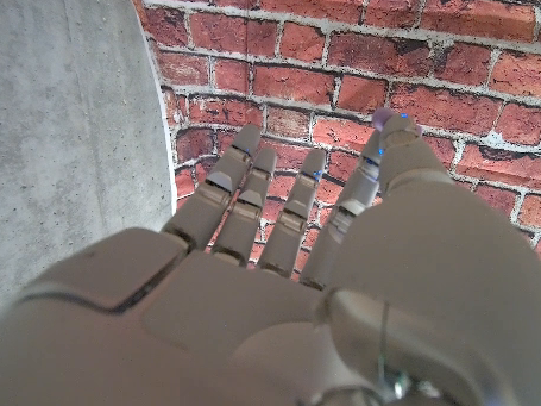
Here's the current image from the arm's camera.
nearer to lens (pixel [10, 226] / pixel [71, 166]): Pixel [10, 226]
proximity winner pixel [491, 152] vs pixel [30, 85]: Pixel [30, 85]
more remote of pixel [96, 222] and pixel [288, 185]: Pixel [288, 185]
pixel [4, 143] depth value: 35.5 cm
Distance (pixel [96, 222], pixel [288, 185]): 38.7 cm
